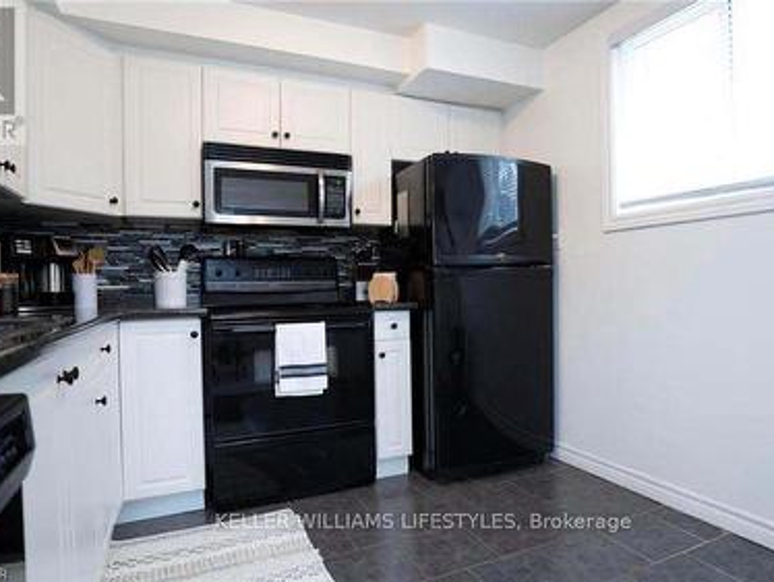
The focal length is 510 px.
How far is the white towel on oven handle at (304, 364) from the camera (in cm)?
228.5
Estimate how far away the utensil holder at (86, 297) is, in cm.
216.8
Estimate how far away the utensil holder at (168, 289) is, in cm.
225.8
